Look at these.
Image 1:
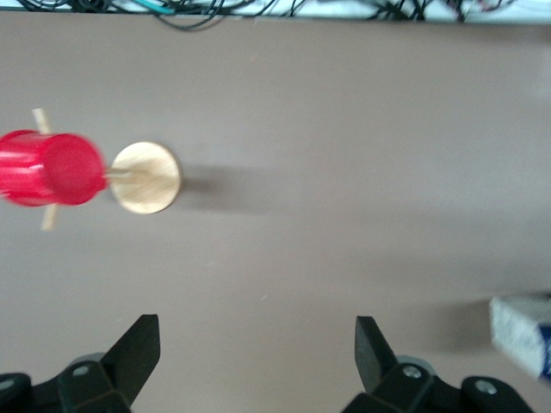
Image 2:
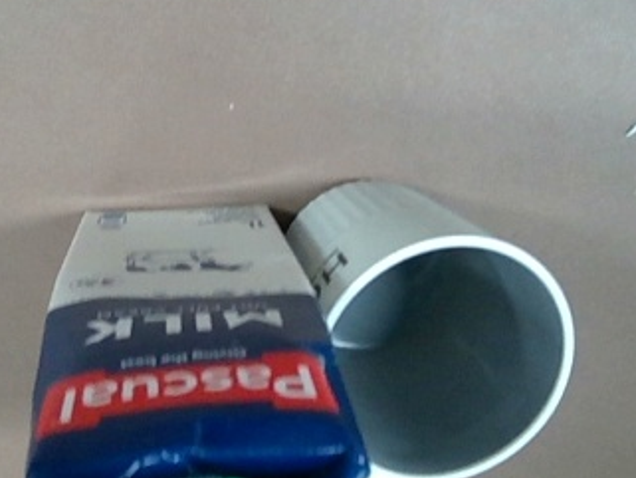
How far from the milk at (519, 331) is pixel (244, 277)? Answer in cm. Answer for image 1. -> Roughly 41.7 centimeters
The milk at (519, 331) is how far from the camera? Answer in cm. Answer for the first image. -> Roughly 46.5 centimeters
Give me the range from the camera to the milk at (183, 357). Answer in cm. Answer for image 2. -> Roughly 16.3 centimeters
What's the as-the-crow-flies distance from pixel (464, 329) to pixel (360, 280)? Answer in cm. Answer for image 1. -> Roughly 18.7 centimeters
